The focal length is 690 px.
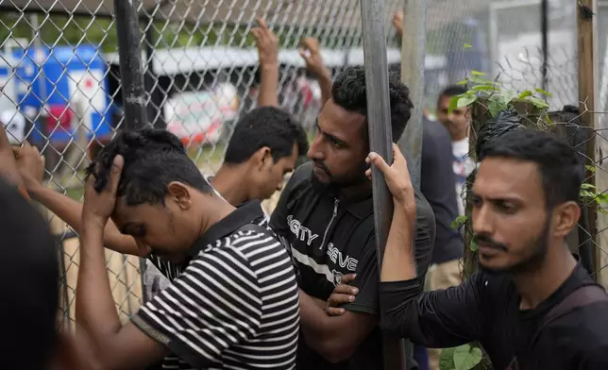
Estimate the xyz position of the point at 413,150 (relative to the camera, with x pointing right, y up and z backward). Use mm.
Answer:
(477, 150, -2998)

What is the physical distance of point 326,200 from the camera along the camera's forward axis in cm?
277

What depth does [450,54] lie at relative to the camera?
6797 millimetres

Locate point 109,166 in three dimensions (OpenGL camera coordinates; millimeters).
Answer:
(-606, 57, -2156)

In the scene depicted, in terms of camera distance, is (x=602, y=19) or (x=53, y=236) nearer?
(x=53, y=236)

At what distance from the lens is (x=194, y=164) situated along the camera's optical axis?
7.36 feet

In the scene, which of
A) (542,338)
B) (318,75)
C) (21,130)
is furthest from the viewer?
(21,130)

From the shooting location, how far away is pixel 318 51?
4.66 meters

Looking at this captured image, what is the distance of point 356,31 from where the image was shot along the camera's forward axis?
6008mm

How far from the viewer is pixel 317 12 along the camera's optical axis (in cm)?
527

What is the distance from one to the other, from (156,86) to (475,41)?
5.43m

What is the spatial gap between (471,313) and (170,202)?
39.8 inches

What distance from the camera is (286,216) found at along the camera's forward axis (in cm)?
292

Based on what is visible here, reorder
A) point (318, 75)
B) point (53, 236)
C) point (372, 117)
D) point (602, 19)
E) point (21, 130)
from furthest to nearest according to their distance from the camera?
point (21, 130) → point (602, 19) → point (318, 75) → point (372, 117) → point (53, 236)

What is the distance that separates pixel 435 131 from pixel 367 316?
9.53 ft

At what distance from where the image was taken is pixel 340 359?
8.19 feet

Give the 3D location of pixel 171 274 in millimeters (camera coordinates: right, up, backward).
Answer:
(-472, -318, -2459)

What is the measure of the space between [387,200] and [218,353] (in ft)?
2.61

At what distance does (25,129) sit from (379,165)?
7.31 m

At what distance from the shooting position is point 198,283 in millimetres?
1937

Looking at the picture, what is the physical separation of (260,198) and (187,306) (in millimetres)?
1589

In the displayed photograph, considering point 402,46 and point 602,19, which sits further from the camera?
point 602,19

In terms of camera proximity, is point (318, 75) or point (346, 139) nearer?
point (346, 139)
